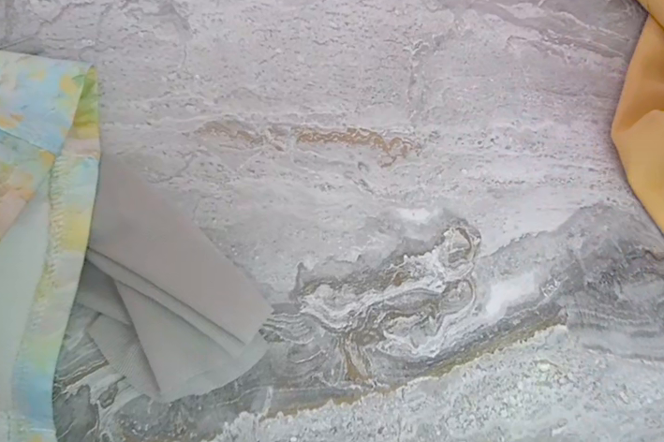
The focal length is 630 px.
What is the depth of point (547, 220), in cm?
36.2
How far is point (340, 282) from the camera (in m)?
0.325
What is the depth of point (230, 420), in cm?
29.0
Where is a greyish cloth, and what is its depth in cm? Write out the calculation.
Pixel: (176, 326)
Edge pixels: (90, 232), (235, 378)
Span in the image = sqrt((235 - 90)^2 + (378 - 232)^2) = 206 px
Actual span: about 9.1 cm
Depth = focal length * actual span / span in the image = 630 * 9.1 / 206 = 27.8 cm
